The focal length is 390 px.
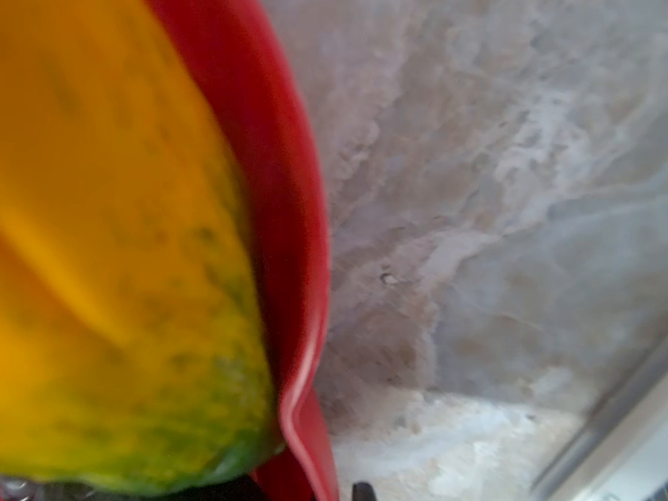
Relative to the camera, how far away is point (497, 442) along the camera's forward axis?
0.343 feet

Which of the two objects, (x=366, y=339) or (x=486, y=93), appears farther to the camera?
(x=366, y=339)

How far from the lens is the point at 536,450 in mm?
100

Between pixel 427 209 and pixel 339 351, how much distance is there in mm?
50

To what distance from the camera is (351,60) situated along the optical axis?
0.09 m

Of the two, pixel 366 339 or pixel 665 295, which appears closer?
pixel 665 295

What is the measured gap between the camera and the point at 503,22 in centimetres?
7.8

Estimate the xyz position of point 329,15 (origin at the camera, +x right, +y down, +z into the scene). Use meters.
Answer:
(-0.001, -0.048, 0.090)

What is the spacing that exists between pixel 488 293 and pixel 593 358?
2.8 centimetres

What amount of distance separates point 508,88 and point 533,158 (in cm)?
1.4

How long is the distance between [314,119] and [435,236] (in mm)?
40

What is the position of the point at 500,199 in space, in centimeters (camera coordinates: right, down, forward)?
(3.7, -1.0, 8.7)

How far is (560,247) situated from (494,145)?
0.084 feet

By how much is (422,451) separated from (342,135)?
0.09m

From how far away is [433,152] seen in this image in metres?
0.09

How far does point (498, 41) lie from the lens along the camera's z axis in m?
0.08

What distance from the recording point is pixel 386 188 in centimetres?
9.7

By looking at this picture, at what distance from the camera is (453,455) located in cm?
11.2

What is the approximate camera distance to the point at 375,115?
0.304 feet

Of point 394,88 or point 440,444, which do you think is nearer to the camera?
point 394,88

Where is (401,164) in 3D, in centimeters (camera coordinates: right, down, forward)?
(1.6, -1.9, 9.3)
